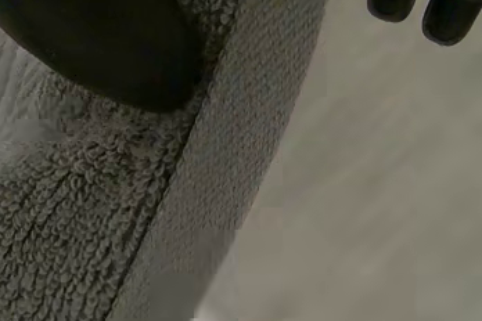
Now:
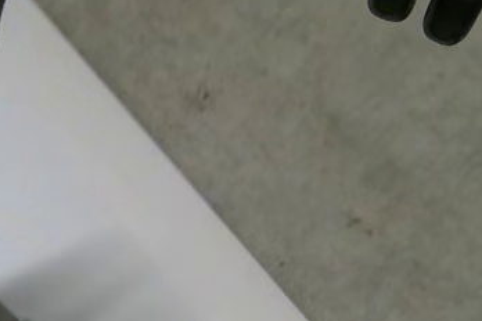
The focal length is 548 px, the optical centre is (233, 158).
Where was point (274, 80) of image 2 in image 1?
[361, 284]
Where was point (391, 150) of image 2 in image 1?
out of view
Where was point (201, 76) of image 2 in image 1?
[286, 283]
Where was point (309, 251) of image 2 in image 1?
out of view
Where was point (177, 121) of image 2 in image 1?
out of view
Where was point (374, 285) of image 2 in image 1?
out of view
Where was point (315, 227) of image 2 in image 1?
out of view
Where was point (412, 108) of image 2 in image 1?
out of view
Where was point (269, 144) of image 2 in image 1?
out of view
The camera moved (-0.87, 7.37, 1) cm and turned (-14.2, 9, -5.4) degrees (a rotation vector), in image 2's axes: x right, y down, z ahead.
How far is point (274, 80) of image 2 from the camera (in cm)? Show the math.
In image 1: (361, 284)
Lens distortion: small
Without the rotation = (361, 284) rotated by (14.2, -9, 5.4) degrees = (265, 152)
Disparity in y = 152 − 80 = 72 px
Pixels from centre = 152 − 158 = -6 px
Depth = (focal length × move down − pixels from centre × move ahead) / disparity = (548 × 7.37 − (-6) × 1) / 72 = (4038.76 − (-6)) / 72 = 4044.76 / 72 = 56.2 cm
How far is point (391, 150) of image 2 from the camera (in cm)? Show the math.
In image 1: out of view, so can't triangulate
Estimated depth ≈ 53.5 cm
